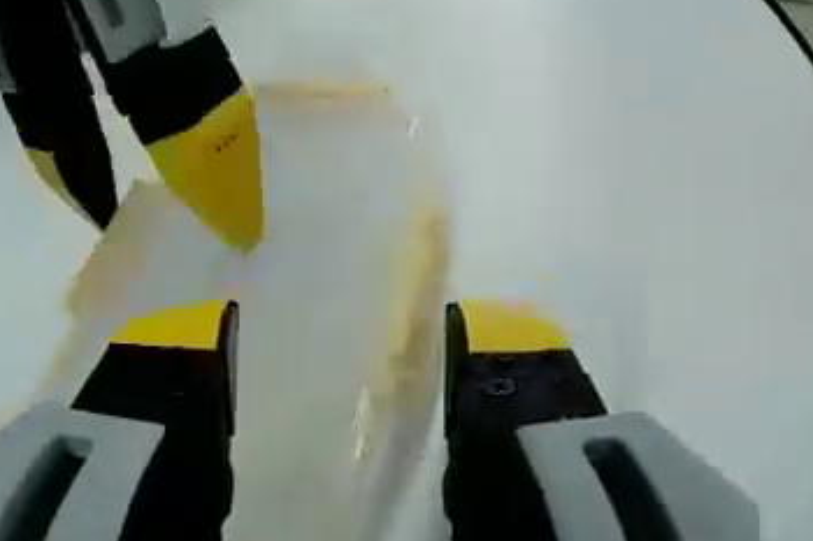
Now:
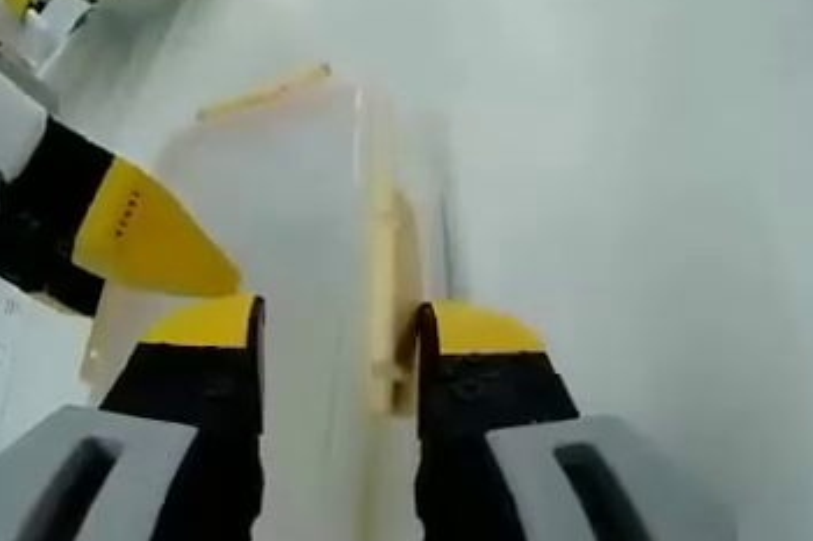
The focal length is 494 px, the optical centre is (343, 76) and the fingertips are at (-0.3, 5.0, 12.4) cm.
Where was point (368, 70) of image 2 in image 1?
[404, 96]
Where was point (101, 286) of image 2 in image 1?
[116, 206]
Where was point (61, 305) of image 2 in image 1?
[78, 206]
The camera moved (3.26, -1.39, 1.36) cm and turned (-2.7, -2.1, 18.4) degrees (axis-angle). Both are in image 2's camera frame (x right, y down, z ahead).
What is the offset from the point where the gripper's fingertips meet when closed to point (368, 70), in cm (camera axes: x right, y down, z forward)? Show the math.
Match in image 1: (404, 96)
Lens distortion: small
With the camera's turn undone = (404, 96) rotated by (2.7, 2.1, -18.4) degrees = (422, 50)
Disparity in x = 422 - 368 = 54 px
Pixels from centre = 422 - 343 = 79 px
Depth = (focal length · move right - pixels from centre · move ahead) / disparity = (494 · 3.26 - 79 · 1.36) / 54 = (1610.44 - 107.44) / 54 = 1503 / 54 = 27.8 cm
Right of the camera = (x - centre x) · depth / focal length = (368 - 343) · 27.8 / 494 = 1.4 cm
Down from the camera = (y - centre y) · depth / focal length = (70 - 76) · 27.8 / 494 = -0.3 cm
From the fingertips = (right, down, depth) - fingertips = (1.4, -0.3, 27.8) - (-0.3, 5.0, 12.4) = (1.7, -5.3, 15.4) cm
Between the fingers? no
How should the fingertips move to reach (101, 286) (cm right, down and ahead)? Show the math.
Match in image 1: (116, 206)
Lens distortion: too large to triangulate
Depth ≈ 15.5 cm
Right of the camera ≈ -9.0 cm
Down from the camera ≈ 7.8 cm
From the fingertips = (right, down, depth) - fingertips = (-9.0, 7.8, 15.5) - (-0.3, 5.0, 12.4) = (-8.7, 2.8, 3.1) cm
Between the fingers? no
